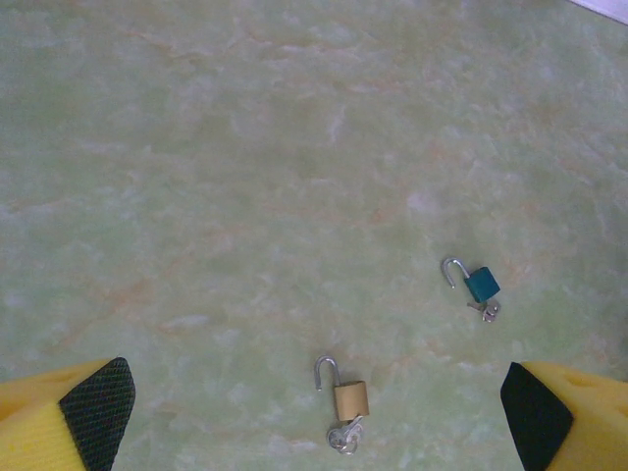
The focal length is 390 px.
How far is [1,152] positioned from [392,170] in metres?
0.298

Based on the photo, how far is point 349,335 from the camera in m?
0.307

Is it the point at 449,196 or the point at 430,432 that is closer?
the point at 430,432

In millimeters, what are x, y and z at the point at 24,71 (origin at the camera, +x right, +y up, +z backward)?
(-209, 118, -276)

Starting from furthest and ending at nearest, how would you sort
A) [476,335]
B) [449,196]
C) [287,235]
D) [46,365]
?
1. [449,196]
2. [476,335]
3. [287,235]
4. [46,365]

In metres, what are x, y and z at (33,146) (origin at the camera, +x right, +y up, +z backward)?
(-0.196, 0.062, -0.267)

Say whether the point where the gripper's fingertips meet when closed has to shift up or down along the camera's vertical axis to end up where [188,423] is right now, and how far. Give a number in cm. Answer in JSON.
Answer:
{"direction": "down", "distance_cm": 9.9}

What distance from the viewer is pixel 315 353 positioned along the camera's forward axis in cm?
29.6

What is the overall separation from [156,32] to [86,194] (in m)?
0.145

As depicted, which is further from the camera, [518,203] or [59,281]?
[518,203]

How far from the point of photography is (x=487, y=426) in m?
0.326

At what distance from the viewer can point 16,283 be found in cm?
24.8

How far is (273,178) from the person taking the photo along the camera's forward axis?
315 millimetres

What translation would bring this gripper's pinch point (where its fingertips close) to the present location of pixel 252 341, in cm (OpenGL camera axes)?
(-4.6, -4.9, -18.9)

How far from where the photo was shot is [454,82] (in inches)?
15.51

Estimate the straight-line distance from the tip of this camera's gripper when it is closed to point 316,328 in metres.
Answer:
0.209

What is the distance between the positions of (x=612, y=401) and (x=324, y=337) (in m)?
0.241

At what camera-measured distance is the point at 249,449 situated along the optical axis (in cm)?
26.9

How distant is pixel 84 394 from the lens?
76 millimetres

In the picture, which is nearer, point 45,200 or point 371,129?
point 45,200

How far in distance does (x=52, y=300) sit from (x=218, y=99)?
0.628ft

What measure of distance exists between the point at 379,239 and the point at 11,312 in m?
0.268

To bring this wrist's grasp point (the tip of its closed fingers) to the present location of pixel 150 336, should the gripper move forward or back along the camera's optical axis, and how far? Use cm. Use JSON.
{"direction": "forward", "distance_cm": 17.0}

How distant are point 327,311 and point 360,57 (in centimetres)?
24.0

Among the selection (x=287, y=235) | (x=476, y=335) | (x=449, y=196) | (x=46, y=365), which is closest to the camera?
(x=46, y=365)

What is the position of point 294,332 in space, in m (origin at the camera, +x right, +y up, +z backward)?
(-0.015, -0.074, -0.295)

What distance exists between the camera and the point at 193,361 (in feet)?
0.885
